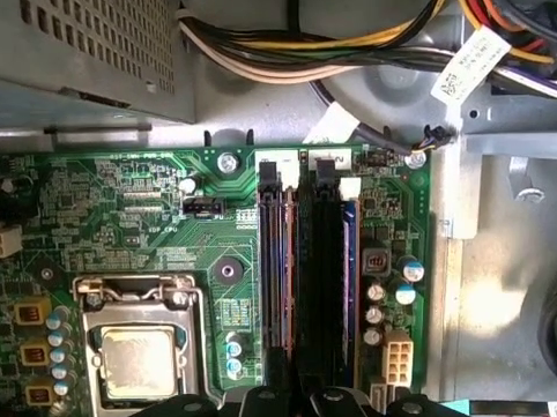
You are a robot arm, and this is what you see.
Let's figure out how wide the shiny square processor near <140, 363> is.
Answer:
31 mm, roughly.
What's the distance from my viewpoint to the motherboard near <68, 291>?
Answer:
189 mm from the camera.
